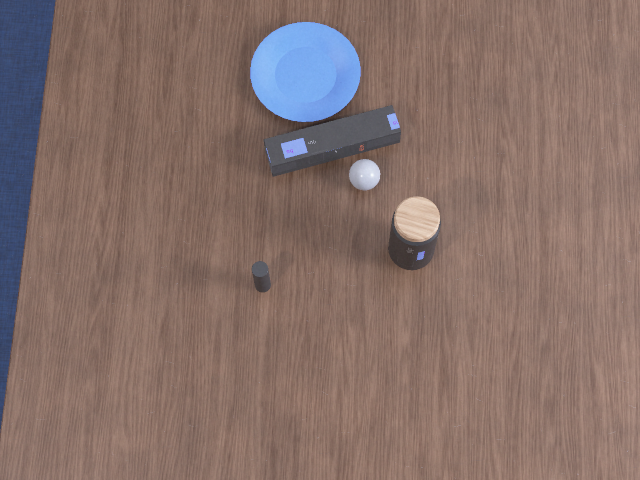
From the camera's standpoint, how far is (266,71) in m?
1.76

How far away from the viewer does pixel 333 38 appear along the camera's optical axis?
1.77 meters

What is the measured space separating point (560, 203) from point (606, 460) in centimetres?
35.4

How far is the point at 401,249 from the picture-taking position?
160.3cm

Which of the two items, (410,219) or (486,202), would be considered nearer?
(410,219)

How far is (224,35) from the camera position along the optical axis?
70.58 inches

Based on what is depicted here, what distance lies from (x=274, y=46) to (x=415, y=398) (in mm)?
542

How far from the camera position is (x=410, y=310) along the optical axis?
165.9 cm

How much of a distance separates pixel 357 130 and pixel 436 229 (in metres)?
0.22

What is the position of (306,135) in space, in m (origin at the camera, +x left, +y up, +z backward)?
(0.019, 0.143, -1.698)

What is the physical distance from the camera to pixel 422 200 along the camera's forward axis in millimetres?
1569

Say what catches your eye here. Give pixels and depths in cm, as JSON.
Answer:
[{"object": "plate", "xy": [305, 71], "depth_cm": 176.9}, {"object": "box", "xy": [332, 140], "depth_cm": 169.5}]

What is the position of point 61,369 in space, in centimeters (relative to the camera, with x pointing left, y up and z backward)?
(34.2, -17.1, -163.8)

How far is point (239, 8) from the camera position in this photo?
1.81 metres

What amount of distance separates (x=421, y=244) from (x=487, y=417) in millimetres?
246

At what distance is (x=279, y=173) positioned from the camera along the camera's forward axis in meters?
1.72

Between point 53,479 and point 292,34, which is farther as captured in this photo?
point 292,34
